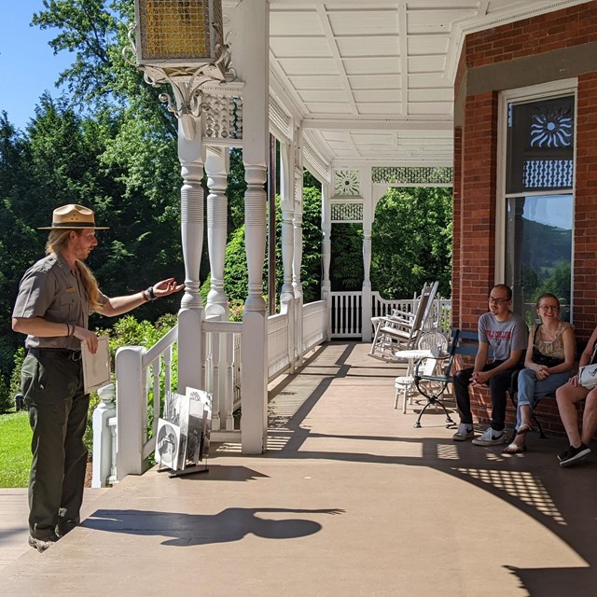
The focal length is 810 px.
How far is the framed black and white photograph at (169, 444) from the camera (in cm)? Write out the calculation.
Edges: (167, 420), (162, 469)
Actual size ≈ 33.3 cm
Size in the image = √((167 - 162)² + (469 - 420)²) = 49 px
Distance = focal length × actual size / size in the image = 810 × 33.3 / 49 = 550.5 cm
